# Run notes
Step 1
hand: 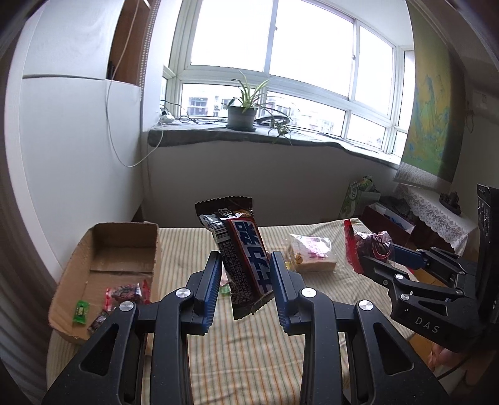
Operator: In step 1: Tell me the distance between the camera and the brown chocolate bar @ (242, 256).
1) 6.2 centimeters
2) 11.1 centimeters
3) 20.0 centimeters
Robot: 2) 11.1 centimeters
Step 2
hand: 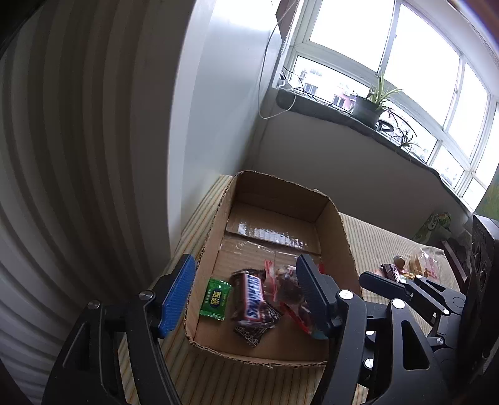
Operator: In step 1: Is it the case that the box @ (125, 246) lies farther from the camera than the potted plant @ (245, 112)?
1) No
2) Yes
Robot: 1) No
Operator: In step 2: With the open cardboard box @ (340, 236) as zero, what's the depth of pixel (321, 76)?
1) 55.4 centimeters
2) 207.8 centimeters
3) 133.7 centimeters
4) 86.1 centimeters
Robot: 4) 86.1 centimeters
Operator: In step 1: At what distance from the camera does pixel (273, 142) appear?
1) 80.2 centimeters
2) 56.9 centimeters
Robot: 1) 80.2 centimeters
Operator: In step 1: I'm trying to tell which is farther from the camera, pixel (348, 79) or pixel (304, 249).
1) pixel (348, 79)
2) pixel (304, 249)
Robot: 1) pixel (348, 79)
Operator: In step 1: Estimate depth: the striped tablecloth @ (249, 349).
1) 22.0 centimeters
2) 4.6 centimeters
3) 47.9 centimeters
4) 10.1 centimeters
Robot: 1) 22.0 centimeters
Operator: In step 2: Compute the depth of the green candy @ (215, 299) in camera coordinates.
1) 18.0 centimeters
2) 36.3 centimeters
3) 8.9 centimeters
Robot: 1) 18.0 centimeters
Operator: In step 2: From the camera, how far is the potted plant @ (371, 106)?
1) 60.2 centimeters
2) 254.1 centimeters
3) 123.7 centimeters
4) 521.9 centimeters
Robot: 1) 60.2 centimeters
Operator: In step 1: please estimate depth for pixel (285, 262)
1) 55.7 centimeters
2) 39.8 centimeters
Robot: 2) 39.8 centimeters
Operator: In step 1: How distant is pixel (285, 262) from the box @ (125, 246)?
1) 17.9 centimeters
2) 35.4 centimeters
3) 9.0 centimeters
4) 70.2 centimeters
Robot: 2) 35.4 centimeters
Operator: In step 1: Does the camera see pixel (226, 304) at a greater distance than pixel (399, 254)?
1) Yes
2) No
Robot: 1) Yes
